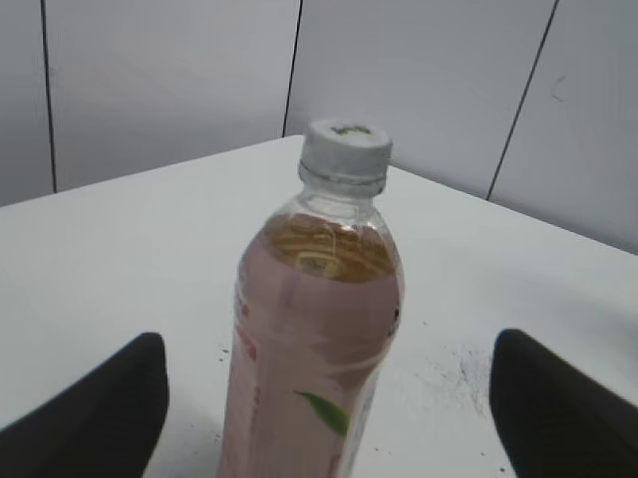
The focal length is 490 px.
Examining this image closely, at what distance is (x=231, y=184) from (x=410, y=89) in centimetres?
28.8

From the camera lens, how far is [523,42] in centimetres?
57.3

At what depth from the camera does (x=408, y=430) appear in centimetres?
28.2

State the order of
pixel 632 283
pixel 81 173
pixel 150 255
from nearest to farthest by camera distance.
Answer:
1. pixel 150 255
2. pixel 632 283
3. pixel 81 173

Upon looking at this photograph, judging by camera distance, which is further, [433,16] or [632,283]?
[433,16]

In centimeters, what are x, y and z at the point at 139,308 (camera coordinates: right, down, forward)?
(-12.3, 5.8, 33.6)

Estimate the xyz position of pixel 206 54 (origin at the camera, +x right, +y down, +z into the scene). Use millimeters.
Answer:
(-145, -218, 638)

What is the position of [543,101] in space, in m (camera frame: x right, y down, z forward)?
(0.266, -0.144, 0.584)

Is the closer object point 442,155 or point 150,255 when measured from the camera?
point 150,255

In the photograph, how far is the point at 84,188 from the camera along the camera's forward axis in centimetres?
47.7

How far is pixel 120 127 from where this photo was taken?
0.600m

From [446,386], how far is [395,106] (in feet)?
1.487

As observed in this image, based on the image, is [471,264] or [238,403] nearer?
[238,403]

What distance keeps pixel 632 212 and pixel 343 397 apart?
1.744 ft

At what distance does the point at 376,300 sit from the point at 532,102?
1.731ft

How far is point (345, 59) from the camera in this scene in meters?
0.708

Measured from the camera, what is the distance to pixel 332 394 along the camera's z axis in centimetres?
16.0

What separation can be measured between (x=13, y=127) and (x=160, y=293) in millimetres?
314

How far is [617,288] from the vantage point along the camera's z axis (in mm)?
475

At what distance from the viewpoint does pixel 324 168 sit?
15.7 cm

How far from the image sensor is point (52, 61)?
52.1 cm

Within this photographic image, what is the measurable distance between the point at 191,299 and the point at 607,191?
0.483 m

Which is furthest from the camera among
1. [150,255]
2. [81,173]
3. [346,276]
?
[81,173]
